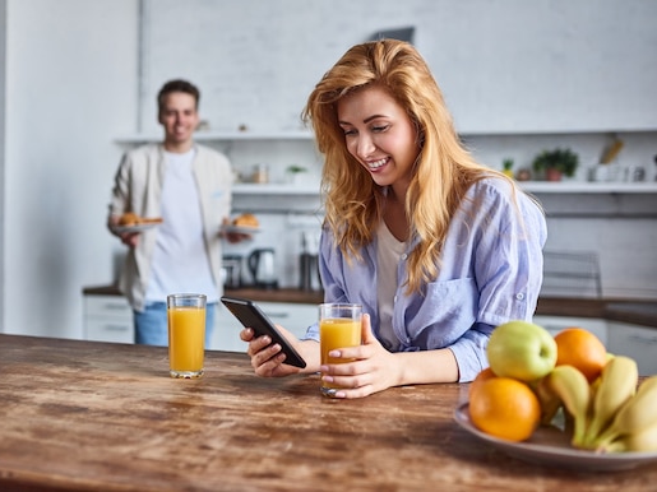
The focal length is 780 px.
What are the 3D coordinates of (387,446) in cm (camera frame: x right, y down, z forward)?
(9, 30, 116)

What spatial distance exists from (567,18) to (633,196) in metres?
1.06

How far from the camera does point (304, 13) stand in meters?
4.75

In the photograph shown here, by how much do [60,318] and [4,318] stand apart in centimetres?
45

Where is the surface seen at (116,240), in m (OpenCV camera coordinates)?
(-1.30, -0.04, 4.80)

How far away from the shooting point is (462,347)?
1653 millimetres

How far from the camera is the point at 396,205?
194 centimetres

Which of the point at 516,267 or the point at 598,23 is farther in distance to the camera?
the point at 598,23

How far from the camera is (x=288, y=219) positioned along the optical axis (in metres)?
4.90

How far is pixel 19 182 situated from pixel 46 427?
2.87m

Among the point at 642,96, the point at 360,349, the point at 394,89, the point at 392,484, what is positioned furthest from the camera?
the point at 642,96

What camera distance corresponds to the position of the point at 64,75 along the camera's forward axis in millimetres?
4176

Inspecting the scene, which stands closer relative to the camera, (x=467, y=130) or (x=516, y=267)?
(x=516, y=267)

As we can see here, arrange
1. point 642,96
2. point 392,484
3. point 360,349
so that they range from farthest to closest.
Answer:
point 642,96
point 360,349
point 392,484

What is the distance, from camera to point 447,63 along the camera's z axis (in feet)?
15.0

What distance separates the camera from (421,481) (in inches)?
40.0

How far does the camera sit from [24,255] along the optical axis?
389 centimetres

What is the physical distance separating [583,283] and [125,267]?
8.22 ft

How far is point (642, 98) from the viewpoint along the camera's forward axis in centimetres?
433

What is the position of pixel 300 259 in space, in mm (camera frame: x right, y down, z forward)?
(-167, 80, 4673)

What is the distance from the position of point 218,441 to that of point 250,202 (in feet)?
12.7

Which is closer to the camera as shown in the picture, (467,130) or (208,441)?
(208,441)

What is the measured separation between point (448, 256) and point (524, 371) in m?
0.61
